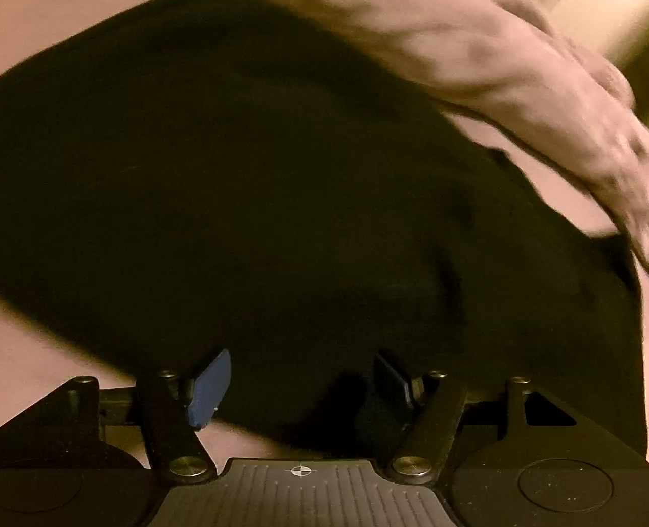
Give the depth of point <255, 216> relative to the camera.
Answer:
178 mm
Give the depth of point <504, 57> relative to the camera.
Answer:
355 mm
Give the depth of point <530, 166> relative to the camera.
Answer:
417 mm
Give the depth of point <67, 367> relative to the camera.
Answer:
122 mm
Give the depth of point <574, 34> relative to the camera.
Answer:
1324 mm
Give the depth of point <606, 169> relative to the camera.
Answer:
438 mm
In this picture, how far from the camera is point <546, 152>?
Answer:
440 mm
